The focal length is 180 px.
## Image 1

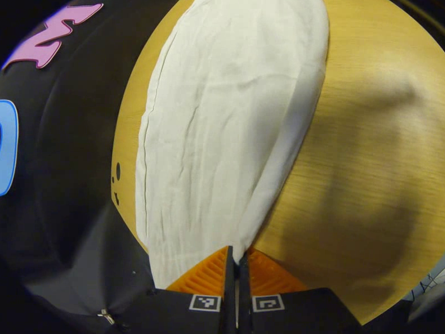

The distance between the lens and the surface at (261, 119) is 12.2 cm.
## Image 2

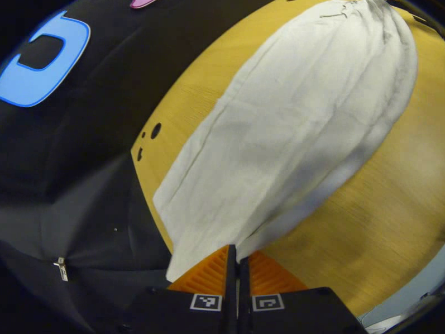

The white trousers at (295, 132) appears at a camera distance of 19.0 cm.
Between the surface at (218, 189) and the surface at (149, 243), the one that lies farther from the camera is the surface at (149, 243).
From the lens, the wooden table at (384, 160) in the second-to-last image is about 6.3 cm away.
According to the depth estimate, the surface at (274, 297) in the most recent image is 6.1 cm from the camera.
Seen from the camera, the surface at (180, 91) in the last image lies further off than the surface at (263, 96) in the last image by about 24.5 cm.
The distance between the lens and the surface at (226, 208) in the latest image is 22.8 cm.
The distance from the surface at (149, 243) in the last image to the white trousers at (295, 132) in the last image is 61.5 cm.
